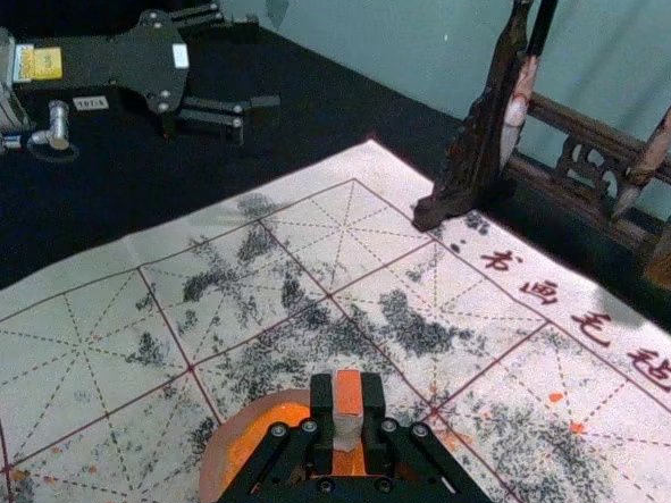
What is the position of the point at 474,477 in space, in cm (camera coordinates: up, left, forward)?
(-10.9, -6.6, 21.7)

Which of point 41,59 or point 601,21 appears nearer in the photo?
point 41,59

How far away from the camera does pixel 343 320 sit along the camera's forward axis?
0.939ft

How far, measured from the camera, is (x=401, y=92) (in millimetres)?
524

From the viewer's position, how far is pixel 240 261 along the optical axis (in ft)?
1.06

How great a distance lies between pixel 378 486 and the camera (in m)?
0.11

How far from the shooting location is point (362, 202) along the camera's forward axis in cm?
37.3

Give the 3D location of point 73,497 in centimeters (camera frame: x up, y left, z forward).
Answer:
(-11.8, 12.5, 21.0)

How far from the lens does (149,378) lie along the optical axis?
0.26 metres

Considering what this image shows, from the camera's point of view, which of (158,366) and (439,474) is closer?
(439,474)

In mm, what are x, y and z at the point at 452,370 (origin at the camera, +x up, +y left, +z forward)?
(-68, -67, 258)

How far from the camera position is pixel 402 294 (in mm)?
301

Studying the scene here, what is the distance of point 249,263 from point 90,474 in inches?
6.21

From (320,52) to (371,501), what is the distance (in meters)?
0.61

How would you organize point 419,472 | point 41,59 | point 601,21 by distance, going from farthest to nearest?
1. point 601,21
2. point 41,59
3. point 419,472

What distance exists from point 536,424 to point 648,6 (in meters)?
0.29

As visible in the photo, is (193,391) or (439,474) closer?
(439,474)

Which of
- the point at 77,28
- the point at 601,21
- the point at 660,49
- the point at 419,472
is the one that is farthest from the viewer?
the point at 77,28

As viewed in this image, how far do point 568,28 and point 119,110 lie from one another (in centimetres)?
34.1

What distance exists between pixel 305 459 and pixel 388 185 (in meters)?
0.28

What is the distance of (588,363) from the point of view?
0.849ft

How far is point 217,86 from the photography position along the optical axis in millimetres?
546

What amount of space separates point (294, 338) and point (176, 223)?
151mm
